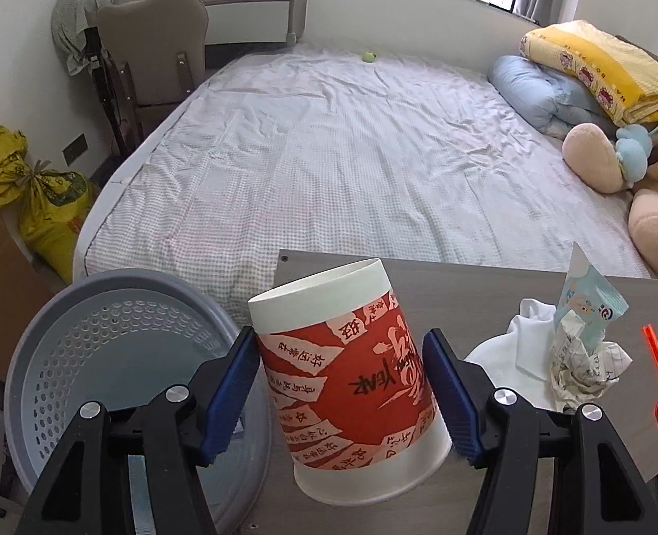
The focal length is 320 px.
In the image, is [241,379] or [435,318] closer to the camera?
[241,379]

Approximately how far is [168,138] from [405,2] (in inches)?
53.53

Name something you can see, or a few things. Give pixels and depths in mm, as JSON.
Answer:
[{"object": "grey perforated bin", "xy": [82, 361], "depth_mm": 274}, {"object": "bed", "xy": [342, 154], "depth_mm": 622}, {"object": "chair", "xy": [156, 45], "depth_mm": 786}]

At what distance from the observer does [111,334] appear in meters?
0.298

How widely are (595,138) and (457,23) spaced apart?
1.045 metres

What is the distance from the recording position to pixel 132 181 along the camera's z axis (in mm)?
541

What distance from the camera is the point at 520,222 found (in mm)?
545

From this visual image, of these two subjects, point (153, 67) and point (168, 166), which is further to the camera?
point (153, 67)

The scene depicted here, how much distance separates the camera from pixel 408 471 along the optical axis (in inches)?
3.61

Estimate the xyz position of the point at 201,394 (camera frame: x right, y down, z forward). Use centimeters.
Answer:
(-3.6, 3.6, 8.0)

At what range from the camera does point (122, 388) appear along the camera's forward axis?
0.337 meters

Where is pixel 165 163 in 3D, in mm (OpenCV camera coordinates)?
(-337, -208, 563)

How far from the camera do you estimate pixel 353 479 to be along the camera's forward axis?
0.301 feet

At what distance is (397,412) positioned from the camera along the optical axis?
0.095 metres

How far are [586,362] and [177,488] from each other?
0.260 metres

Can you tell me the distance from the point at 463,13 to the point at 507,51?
0.328 metres

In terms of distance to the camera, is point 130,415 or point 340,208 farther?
point 340,208

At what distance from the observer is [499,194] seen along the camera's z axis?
0.598 meters
